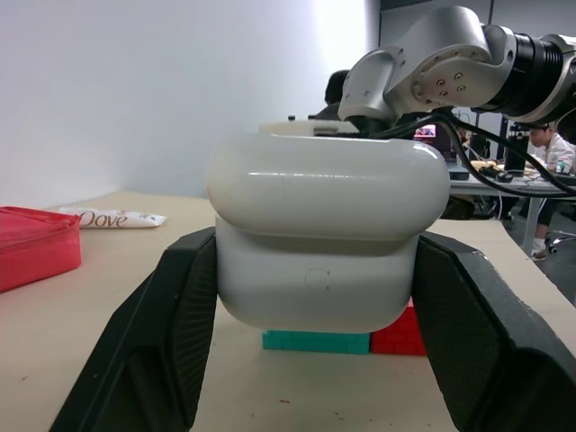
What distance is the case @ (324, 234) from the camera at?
78mm

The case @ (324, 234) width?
50mm

